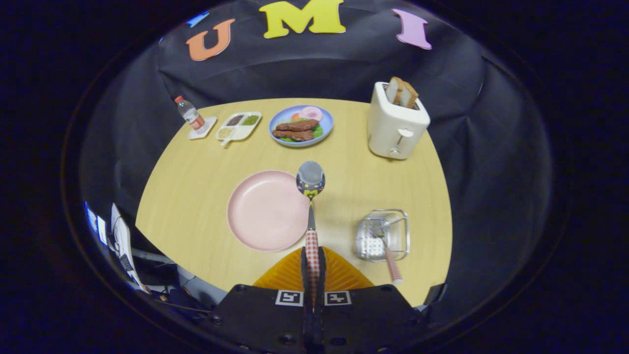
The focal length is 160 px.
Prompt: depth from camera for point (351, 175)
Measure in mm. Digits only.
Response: 385

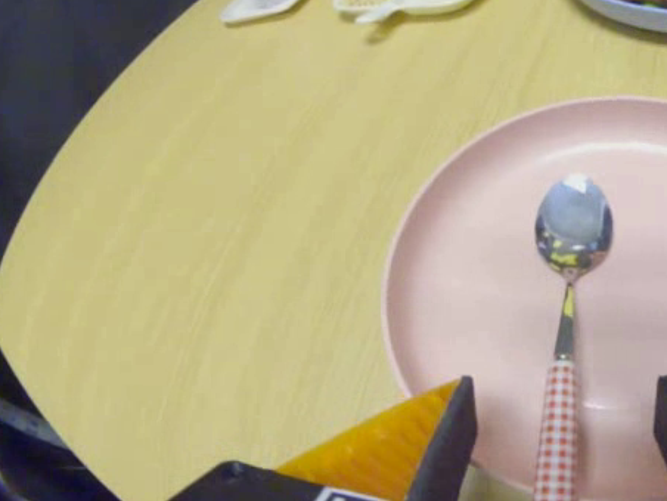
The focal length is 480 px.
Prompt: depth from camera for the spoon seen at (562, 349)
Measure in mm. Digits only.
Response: 159

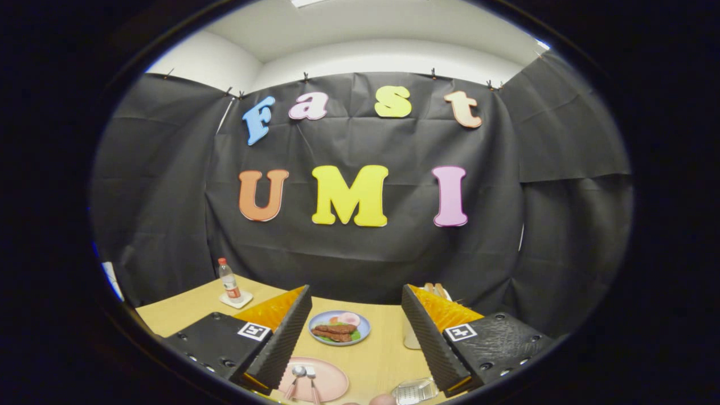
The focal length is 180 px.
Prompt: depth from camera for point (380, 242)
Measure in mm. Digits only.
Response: 769

